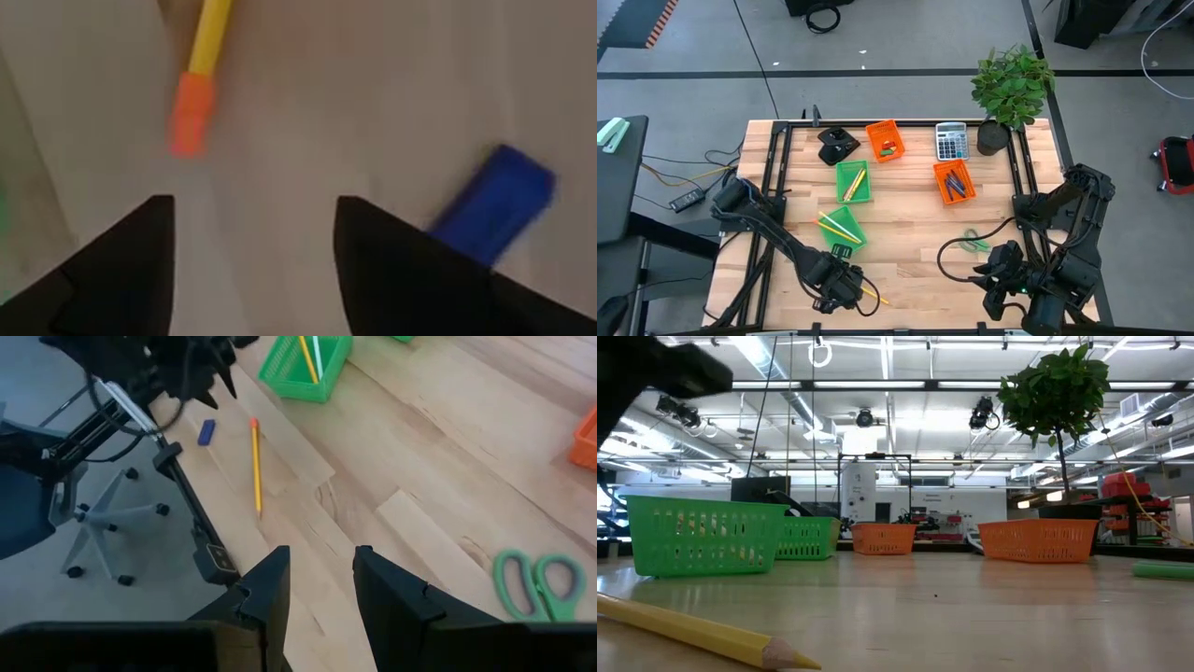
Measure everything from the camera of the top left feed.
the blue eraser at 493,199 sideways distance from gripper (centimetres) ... right by 7
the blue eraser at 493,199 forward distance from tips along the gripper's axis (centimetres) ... 6
